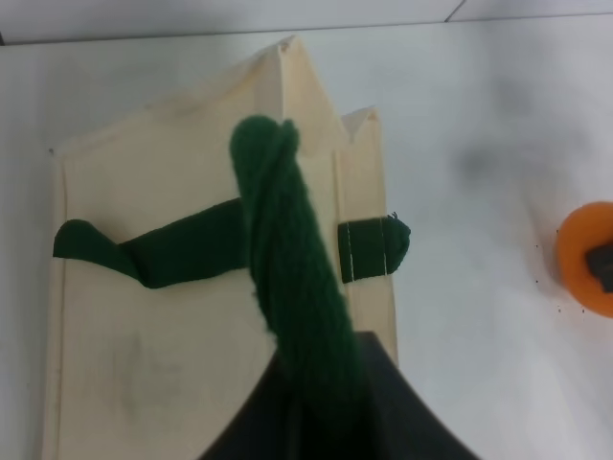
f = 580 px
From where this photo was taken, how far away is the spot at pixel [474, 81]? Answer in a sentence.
Its depth is about 57 cm.
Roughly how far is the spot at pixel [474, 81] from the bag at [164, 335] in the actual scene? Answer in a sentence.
I get 38 cm.
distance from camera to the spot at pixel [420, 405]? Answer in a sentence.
That's 9 cm.
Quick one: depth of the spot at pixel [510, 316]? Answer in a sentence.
It's 54 cm away.
